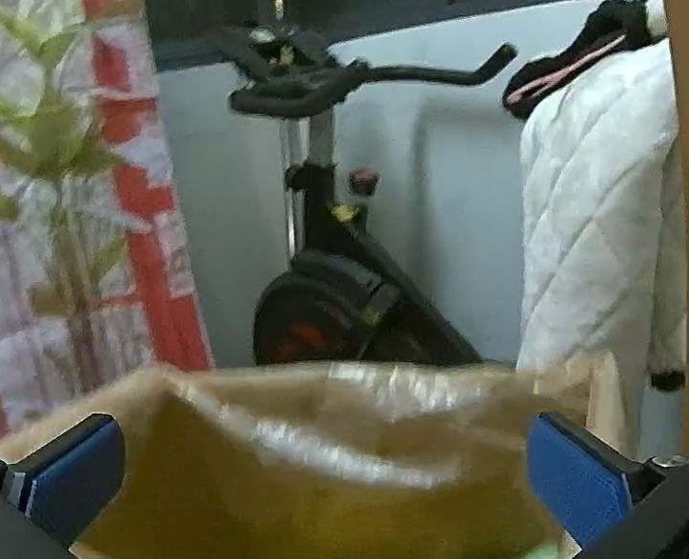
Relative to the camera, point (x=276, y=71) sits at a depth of 1.22 m.
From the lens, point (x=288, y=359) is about 1.48 m away.
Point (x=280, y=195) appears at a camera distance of 1.70 m.
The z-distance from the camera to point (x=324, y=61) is 1.29 m.
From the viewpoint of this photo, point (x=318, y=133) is 1.26 m away.
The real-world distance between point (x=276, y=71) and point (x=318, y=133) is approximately 0.13 m.
